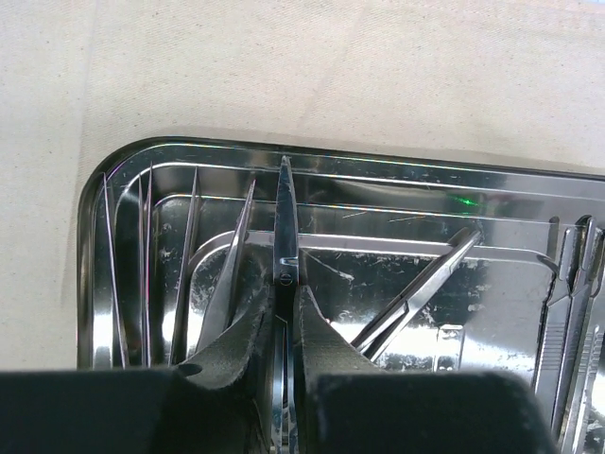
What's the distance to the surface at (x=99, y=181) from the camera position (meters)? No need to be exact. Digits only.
0.14
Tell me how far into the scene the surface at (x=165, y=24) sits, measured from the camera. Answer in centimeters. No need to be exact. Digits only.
14
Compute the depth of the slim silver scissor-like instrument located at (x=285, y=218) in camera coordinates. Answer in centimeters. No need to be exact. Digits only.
14
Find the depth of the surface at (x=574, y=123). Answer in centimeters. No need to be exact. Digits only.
15
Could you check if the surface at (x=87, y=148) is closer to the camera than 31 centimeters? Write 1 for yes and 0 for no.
1
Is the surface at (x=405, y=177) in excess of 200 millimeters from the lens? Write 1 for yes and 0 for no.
0
